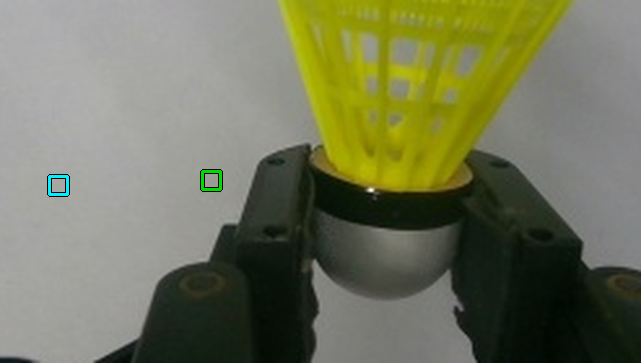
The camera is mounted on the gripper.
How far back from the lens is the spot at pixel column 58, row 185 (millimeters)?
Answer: 183 millimeters
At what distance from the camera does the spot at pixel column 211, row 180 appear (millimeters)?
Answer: 181 millimeters
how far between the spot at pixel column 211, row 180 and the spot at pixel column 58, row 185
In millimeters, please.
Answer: 50 millimeters
